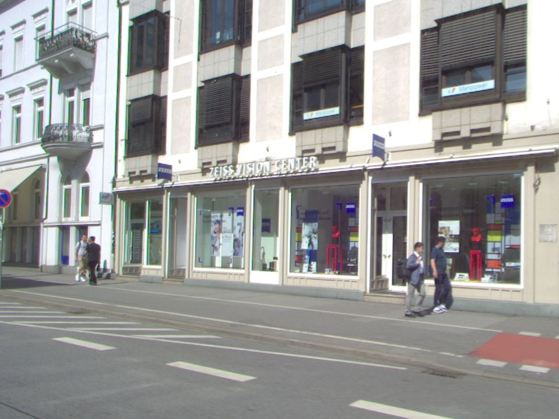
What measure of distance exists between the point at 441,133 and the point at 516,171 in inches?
82.4

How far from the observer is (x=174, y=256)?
1916 cm

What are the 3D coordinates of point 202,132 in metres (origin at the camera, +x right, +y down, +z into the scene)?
(-2.82, -2.80, 18.60)

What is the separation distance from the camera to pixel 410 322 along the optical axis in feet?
31.3

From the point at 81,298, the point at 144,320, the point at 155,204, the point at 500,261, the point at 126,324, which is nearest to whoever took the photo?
the point at 126,324

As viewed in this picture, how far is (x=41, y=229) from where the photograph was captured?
2573 cm

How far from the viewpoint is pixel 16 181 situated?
2546 cm

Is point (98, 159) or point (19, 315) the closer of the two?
point (19, 315)

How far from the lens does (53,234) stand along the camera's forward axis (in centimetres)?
2482

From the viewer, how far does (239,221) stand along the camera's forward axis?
1738cm

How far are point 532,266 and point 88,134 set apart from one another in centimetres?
2008

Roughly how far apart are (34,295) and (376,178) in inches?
407

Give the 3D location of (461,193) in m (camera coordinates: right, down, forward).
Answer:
(6.59, -0.59, 16.44)

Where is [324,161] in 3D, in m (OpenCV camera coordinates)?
(1.40, -1.41, 14.37)

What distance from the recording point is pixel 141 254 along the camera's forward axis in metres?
21.5

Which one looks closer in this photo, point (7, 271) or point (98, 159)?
point (98, 159)

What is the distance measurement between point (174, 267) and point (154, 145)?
4.76 m

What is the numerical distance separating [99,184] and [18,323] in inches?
527

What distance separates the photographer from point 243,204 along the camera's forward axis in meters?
18.3

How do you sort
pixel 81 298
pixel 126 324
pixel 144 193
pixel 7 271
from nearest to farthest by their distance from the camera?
pixel 126 324
pixel 81 298
pixel 144 193
pixel 7 271

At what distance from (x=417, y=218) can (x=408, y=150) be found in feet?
5.96

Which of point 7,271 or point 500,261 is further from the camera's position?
point 7,271

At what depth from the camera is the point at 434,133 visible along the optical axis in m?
11.8
